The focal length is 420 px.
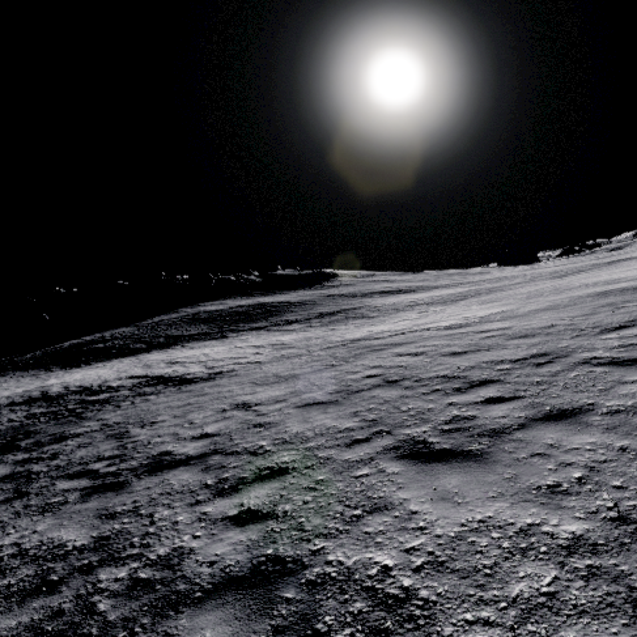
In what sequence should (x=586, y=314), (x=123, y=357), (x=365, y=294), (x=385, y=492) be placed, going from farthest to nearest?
(x=365, y=294) → (x=123, y=357) → (x=586, y=314) → (x=385, y=492)

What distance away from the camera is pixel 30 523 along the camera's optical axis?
683 cm

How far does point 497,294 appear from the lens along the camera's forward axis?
27158 mm

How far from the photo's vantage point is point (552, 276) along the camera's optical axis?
3558 centimetres

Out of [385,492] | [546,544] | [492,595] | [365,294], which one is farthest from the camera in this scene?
[365,294]

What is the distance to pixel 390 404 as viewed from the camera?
7678mm

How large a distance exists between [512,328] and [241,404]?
26.8ft

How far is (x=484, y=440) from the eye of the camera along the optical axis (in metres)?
5.28

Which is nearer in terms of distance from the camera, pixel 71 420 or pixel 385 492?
pixel 385 492

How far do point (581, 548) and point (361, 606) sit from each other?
172cm

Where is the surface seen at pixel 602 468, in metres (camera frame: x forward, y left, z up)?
(4.01, -2.79, -1.48)

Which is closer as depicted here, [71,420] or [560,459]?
[560,459]

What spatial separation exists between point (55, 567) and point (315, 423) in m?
4.17

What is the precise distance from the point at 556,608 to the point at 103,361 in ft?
120

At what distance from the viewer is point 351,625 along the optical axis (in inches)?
120

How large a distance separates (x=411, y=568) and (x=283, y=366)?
12.5 m

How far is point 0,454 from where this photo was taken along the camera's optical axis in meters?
12.5

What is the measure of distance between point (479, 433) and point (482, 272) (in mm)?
78133

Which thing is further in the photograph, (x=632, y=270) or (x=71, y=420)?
(x=632, y=270)

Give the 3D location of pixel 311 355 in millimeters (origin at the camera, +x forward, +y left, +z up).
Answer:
(17292, 233, -1541)

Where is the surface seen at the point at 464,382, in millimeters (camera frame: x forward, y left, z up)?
(7883, -2808, -1236)

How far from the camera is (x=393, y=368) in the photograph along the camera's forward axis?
35.0ft

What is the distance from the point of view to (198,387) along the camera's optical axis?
1559cm
